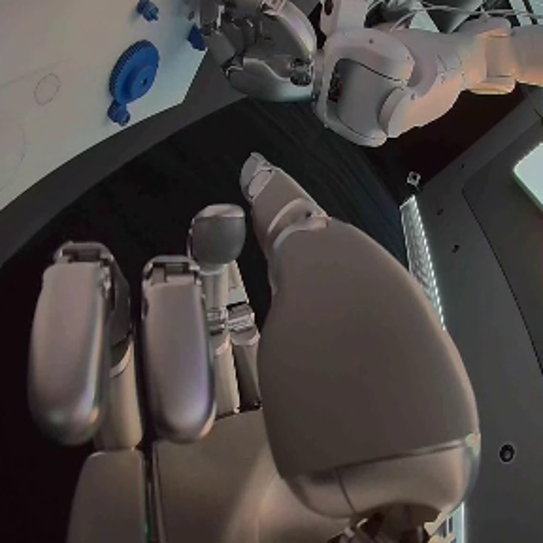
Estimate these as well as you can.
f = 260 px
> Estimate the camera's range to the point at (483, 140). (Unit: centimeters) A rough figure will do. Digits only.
208
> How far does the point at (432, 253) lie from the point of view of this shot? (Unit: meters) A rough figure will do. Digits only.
2.04
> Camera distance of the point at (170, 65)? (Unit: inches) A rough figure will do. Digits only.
11
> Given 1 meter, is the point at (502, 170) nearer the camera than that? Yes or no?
no
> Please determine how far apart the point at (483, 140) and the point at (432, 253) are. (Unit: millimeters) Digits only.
1355
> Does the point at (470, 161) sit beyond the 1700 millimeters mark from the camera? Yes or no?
yes
